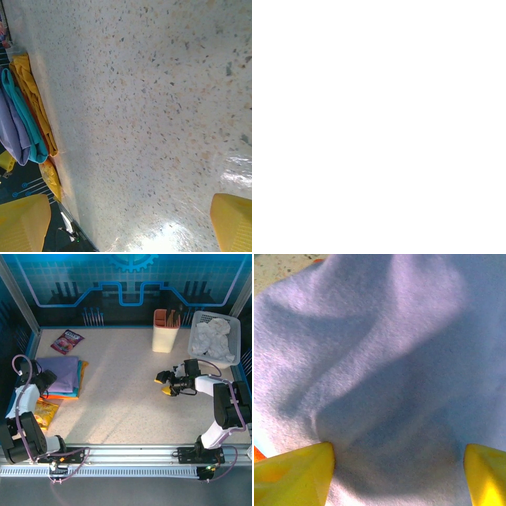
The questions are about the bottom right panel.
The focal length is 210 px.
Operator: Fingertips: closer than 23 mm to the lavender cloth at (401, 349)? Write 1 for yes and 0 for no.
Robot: 0
